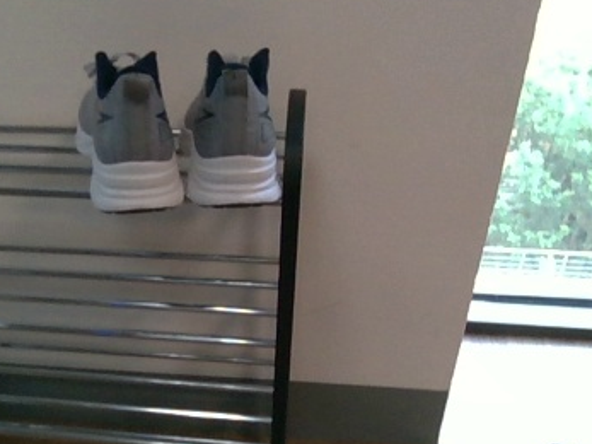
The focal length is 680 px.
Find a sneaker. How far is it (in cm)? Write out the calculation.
Pixel: (125, 135)
Opposite edges: (108, 57), (138, 211)
Span in pixels = √((138 - 108)² + (211 - 57)²) = 157 px
Actual span ≈ 12.9 cm
Depth = focal length × actual span / span in pixels = 680 × 12.9 / 157 = 55.9 cm
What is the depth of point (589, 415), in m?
1.090
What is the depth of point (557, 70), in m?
1.126
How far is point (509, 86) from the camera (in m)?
0.651
